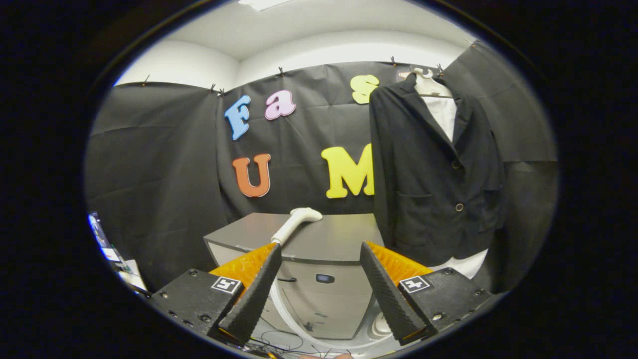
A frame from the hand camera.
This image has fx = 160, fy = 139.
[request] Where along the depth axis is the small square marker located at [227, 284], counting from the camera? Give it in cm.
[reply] 5.8 centimeters.
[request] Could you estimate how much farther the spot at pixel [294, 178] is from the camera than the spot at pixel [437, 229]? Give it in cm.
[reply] 60.1 centimeters.
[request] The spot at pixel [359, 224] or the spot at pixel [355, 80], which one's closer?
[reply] The spot at pixel [359, 224].
